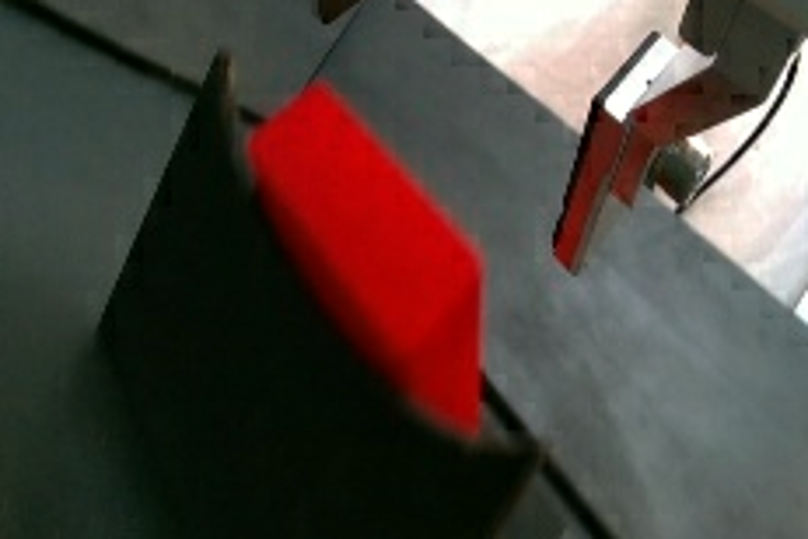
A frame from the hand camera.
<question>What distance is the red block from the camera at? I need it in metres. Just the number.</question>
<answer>0.12</answer>
